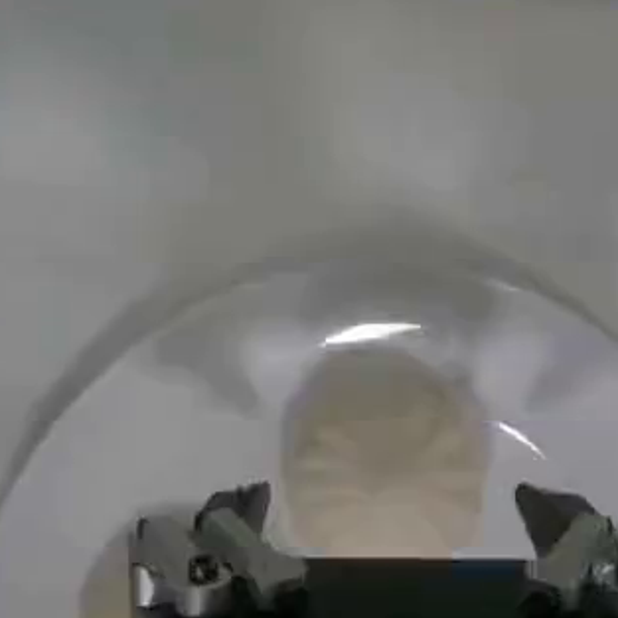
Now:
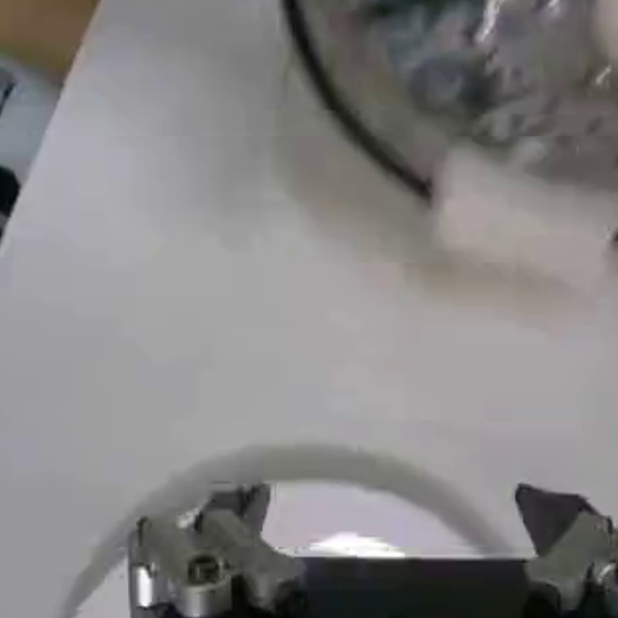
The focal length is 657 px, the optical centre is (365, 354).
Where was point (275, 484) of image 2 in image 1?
[277, 288]
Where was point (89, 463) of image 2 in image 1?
out of view
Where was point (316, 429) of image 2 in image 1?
[326, 203]
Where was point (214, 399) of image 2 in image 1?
[165, 183]
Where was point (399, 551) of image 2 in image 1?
[480, 359]
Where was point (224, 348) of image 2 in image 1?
[166, 107]
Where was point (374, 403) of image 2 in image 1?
[404, 154]
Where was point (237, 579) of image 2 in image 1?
on the gripper
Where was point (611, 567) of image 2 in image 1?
on the gripper
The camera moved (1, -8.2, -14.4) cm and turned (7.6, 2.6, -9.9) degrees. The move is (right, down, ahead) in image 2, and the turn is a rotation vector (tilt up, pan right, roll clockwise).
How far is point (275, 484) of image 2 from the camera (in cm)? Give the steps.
Match in image 1: (277, 288)
Lens distortion: small
Corrected for the turn = (277, 288) rotated by (-7.6, -2.6, 9.9) degrees = (252, 358)
Disparity in y = 358 - 484 = -126 px
Pixels from centre = 358 - 354 = 4 px
Depth = (focal length * move down - pixels from centre * move ahead) / disparity = (657 * (-8.2) - 4 * (-14.4)) / (-126) = (-5387.4 - (-57.6)) / (-126) = -5329.8 / (-126) = 42.3 cm
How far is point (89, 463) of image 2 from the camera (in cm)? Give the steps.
Match in image 1: out of view, so can't triangulate
Estimated depth: about 41.0 cm
